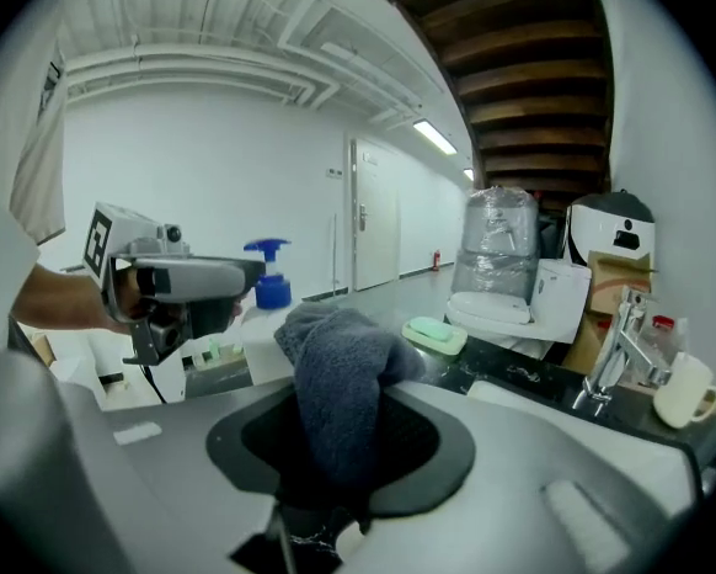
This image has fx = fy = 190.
Can you measure the spot at (x=272, y=323) to the spot at (x=380, y=138)?
1. 1.7 m
2. 3.0 m
-> 2
Can you measure the spot at (x=484, y=221) to the dark cloth located at (x=338, y=386)?
1. 1.4 m
2. 0.9 m
3. 0.6 m
4. 2.2 m
-> 1
Can you measure the spot at (x=426, y=339) to the spot at (x=374, y=148)?
1. 0.4 m
2. 2.7 m
3. 0.7 m
4. 1.4 m
-> 2
Can you measure the spot at (x=428, y=224) to the spot at (x=325, y=177)?
1. 2.3 m
2. 1.2 m
-> 1
Distance of the spot at (x=484, y=221) from the lens?
1. 0.5 m
2. 1.6 m
3. 1.1 m
4. 0.7 m
-> 3
